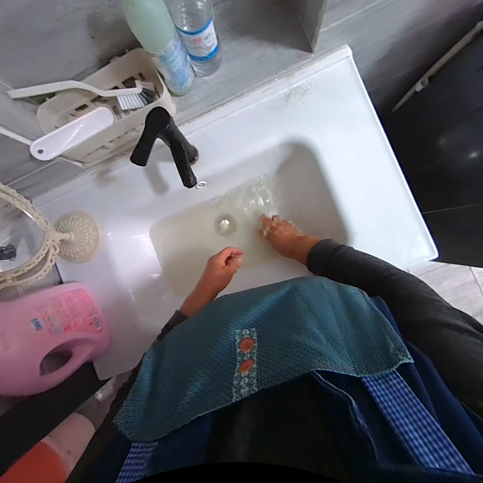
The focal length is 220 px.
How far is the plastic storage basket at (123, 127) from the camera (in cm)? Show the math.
Opposite edges: (41, 130), (154, 63)
Physical size across the view ≈ 27.4 cm
Apparent size = √((154 - 41)² + (130 - 63)²) = 131 px
Distance from the camera = focal length × physical size / apparent size = 220 × 27.4 / 131 = 46.0 cm
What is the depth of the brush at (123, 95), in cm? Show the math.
Opposite edges: (7, 94), (158, 94)
Physical size across the view ≈ 30.4 cm
Apparent size = 158 - 7 = 151 px
Distance from the camera = focal length × physical size / apparent size = 220 × 30.4 / 151 = 44.3 cm
